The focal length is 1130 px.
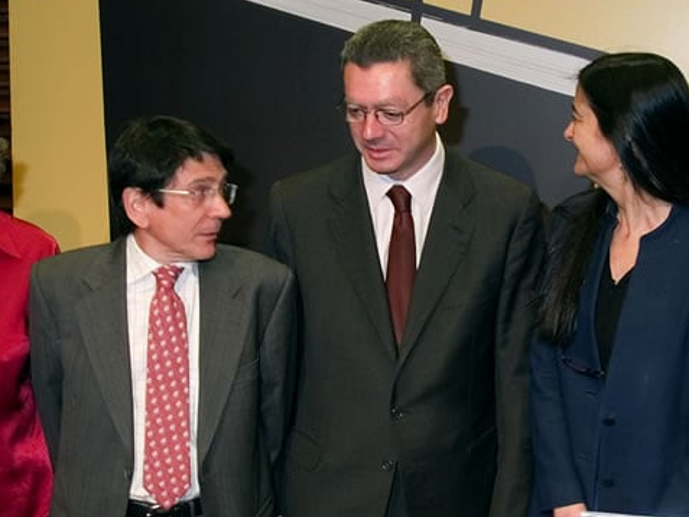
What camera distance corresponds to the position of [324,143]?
12.1ft

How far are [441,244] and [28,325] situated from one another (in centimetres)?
104

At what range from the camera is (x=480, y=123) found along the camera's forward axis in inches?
140

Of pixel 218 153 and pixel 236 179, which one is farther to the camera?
pixel 236 179

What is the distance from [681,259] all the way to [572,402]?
40cm

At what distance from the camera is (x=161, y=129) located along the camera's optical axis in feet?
8.69

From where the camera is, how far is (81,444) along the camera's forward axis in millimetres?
2538

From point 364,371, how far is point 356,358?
0.04 m

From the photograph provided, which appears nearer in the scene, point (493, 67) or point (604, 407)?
point (604, 407)

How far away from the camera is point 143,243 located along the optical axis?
268 cm

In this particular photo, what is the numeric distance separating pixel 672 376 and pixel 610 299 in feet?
0.71

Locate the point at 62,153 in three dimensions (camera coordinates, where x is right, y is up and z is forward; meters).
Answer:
(-0.97, 0.36, 3.85)

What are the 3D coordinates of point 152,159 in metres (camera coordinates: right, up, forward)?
(-0.45, 0.23, 2.61)

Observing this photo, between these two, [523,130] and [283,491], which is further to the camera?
[523,130]

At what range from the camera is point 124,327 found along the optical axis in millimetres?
2551

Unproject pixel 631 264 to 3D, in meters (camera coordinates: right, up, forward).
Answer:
(0.64, -0.01, 2.55)

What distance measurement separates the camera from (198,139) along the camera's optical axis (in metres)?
2.64

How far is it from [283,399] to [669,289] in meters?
0.91

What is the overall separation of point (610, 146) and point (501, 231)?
336mm

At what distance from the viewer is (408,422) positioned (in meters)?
2.62

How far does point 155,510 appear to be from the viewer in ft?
8.24
